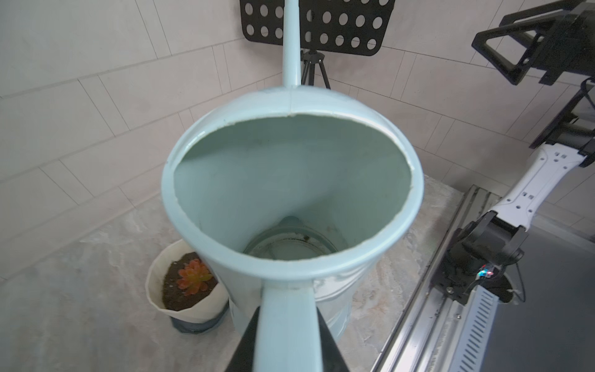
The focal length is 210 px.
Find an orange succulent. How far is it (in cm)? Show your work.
Position in the image: (195, 274)
Endpoints: (185, 265), (201, 290)
Span in the image = sqrt((201 - 185)^2 + (290 - 265)^2) = 30 px
Real span ≈ 6.0 cm
Depth = focal length * real span / span in the image = 210 * 6.0 / 30 = 42.0 cm
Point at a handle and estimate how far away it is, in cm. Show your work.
Position in the image: (288, 349)
Endpoints: (257, 326), (318, 326)
Span in the image = 318 - 257 = 61 px
Real span ≈ 1.6 cm
Depth = focal length * real span / span in the image = 210 * 1.6 / 61 = 5.5 cm
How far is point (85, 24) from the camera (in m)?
0.425
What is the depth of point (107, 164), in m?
0.567
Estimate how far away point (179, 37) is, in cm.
53.7
